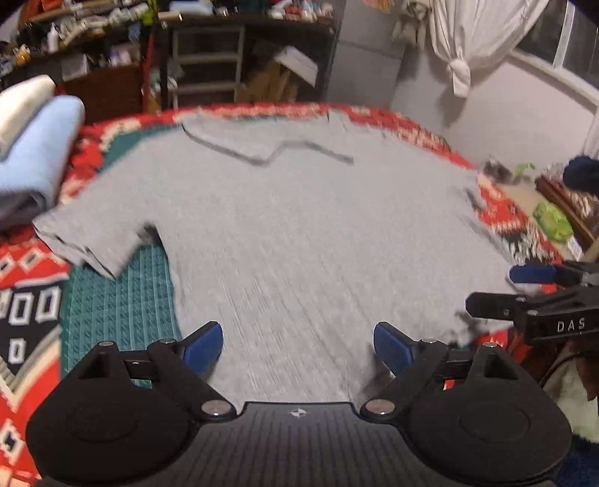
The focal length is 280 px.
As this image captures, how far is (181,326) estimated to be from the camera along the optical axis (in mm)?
166

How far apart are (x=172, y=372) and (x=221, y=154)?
11.88 inches

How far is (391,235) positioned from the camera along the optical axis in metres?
0.260

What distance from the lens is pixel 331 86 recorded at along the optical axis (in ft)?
4.823

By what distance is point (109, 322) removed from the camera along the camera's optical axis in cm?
15.7

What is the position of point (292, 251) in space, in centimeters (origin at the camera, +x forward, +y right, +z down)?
(22.5, -0.5, -0.8)

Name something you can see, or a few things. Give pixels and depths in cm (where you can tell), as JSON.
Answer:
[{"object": "knotted white curtain", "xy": [472, 41]}, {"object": "green gridded mat", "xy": [116, 311], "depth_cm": 16.4}]

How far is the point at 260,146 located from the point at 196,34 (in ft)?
5.478

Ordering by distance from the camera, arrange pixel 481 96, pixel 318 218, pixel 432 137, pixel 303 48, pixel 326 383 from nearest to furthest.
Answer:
pixel 326 383 < pixel 318 218 < pixel 432 137 < pixel 481 96 < pixel 303 48

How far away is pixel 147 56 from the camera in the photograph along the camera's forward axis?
1.048m

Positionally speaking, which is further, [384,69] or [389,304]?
[384,69]

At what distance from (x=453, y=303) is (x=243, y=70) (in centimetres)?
193.7

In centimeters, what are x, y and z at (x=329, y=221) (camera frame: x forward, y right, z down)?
(25.8, 2.8, -3.7)

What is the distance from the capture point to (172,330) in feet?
0.541

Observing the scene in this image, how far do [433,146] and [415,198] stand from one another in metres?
0.269

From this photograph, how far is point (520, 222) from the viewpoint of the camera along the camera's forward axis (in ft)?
1.161

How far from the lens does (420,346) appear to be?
10.1 cm

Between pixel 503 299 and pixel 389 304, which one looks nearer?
pixel 503 299
